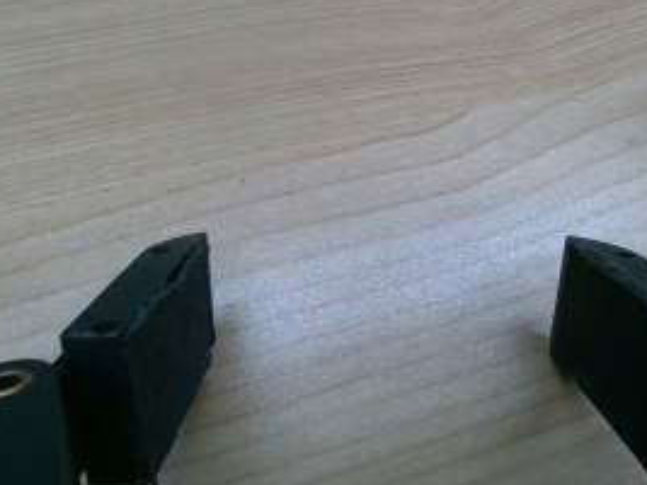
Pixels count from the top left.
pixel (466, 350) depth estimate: 0.107 m
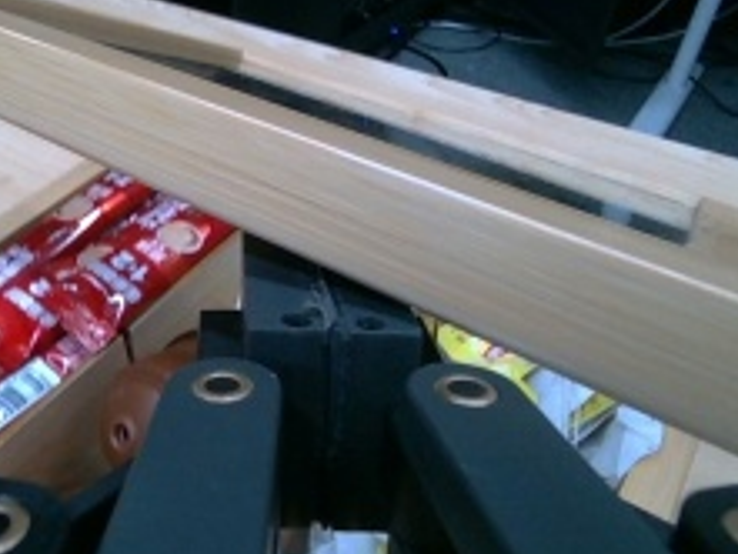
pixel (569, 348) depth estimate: 0.077 m
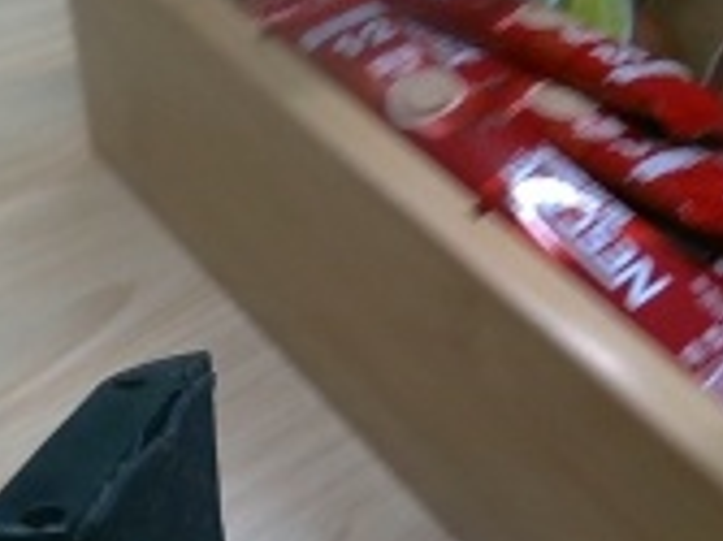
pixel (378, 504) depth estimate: 0.212 m
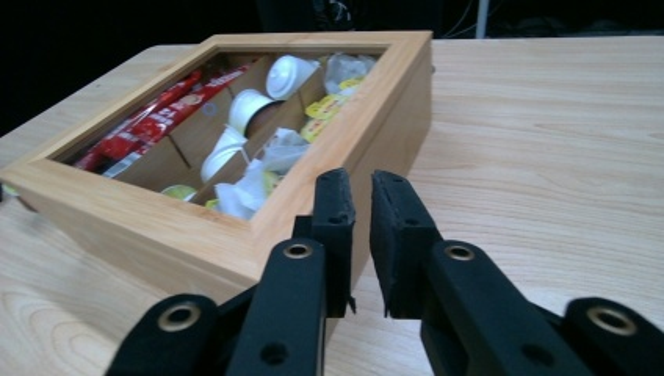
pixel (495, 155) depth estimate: 0.271 m
